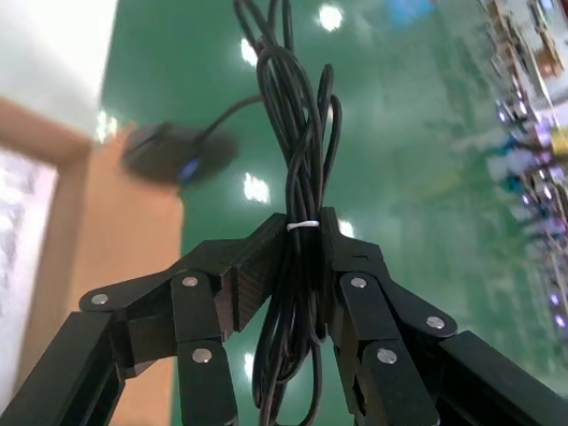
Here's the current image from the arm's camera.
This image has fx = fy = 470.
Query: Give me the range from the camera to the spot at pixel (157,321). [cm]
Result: 10.9
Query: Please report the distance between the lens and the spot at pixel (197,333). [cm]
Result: 9.5
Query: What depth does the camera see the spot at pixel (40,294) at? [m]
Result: 0.351
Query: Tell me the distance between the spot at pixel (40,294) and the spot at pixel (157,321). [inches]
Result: 11.4
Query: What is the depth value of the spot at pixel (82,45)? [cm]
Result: 45.5
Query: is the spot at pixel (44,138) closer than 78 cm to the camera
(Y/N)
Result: Y.
